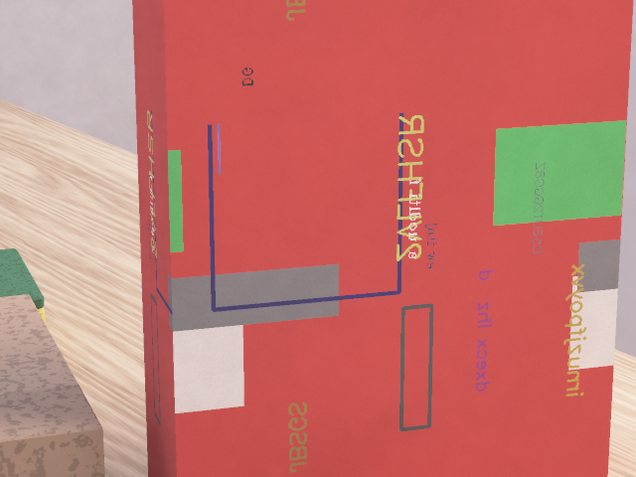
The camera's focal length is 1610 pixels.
Give me the range from the camera to the spot at pixel (329,307). No need to be exact.
approx. 23in
What is the true 3D distance from the spot at pixel (329,307) to the spot at pixel (453,471)? No need to be exact.
approx. 3in
depth of the spot at pixel (321,327)
No need to be exact.
approx. 23in
Can you tell if the spot at pixel (449,45) is more than 10in away from the camera?
yes
Estimate how far from the lens the spot at pixel (474,137) is. No need to be exact.
approx. 23in
The spot at pixel (321,327) is how far from the spot at pixel (449,45)? No need to be exact.
approx. 4in
